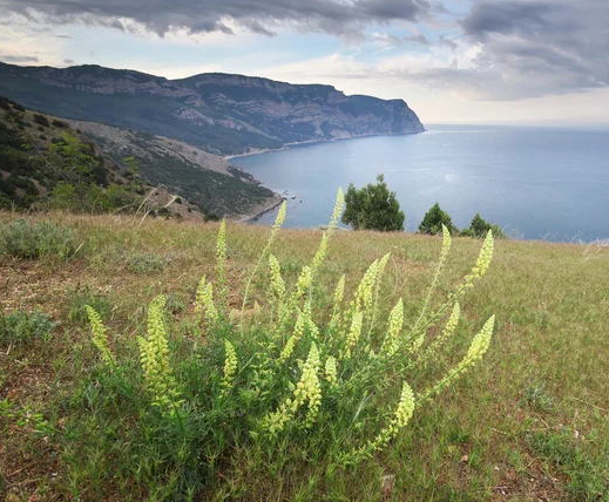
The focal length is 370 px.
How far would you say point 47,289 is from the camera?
4943 mm

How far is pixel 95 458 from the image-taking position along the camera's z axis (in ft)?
7.97

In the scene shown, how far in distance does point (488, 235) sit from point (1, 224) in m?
7.77

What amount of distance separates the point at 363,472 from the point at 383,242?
10.1m

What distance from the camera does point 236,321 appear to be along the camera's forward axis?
13.5 ft

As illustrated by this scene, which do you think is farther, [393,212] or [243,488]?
[393,212]

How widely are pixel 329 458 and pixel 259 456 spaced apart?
498mm

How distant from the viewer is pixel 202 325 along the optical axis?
4706 mm

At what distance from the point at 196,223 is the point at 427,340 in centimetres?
937

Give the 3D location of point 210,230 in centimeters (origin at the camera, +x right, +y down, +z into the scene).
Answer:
(-272, -60, 1084)

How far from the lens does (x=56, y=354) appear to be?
365cm

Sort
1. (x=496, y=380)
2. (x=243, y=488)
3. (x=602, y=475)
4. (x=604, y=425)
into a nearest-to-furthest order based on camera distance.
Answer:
(x=243, y=488)
(x=602, y=475)
(x=604, y=425)
(x=496, y=380)

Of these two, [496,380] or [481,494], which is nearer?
[481,494]

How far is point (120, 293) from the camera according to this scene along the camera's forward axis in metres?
5.17

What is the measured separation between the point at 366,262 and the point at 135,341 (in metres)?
5.98

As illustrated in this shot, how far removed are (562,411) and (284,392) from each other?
3.07m

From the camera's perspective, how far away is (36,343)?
3.73 meters

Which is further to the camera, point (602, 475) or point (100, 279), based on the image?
point (100, 279)

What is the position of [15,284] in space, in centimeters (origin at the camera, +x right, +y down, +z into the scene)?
(-371, 43, 493)

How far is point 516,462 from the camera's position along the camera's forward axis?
9.88 ft

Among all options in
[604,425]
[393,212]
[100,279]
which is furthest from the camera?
[393,212]

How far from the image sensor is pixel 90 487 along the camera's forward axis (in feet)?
7.92

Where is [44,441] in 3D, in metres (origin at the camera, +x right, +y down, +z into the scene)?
(-1.86, 1.37, 2.74)
